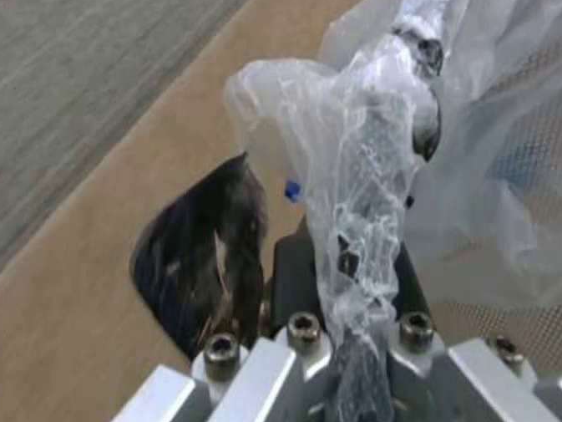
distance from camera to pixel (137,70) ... 57.0 centimeters.
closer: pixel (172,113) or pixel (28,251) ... Pixel (28,251).
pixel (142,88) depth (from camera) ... 55.9 centimeters.
